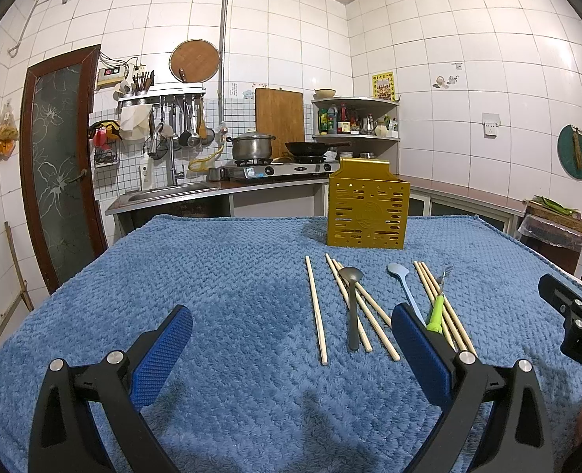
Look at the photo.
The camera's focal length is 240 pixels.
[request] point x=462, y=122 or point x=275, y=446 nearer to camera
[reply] point x=275, y=446
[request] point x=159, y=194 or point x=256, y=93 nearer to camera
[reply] point x=159, y=194
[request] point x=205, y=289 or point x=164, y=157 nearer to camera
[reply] point x=205, y=289
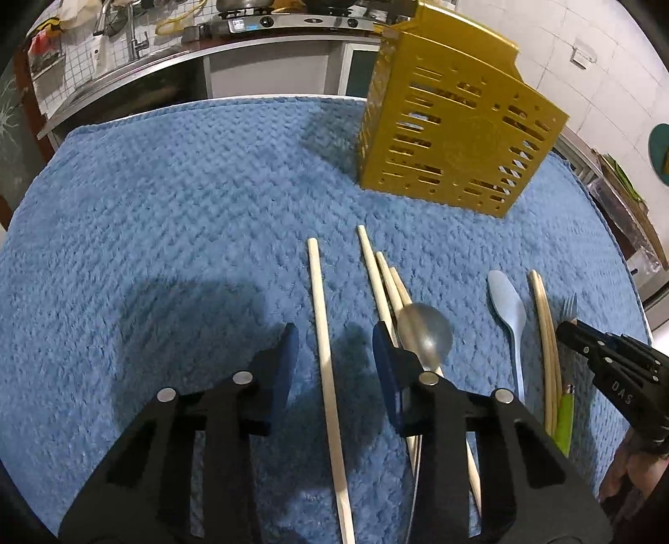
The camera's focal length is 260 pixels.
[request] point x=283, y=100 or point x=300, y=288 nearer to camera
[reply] point x=300, y=288
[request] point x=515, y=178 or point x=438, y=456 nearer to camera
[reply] point x=438, y=456
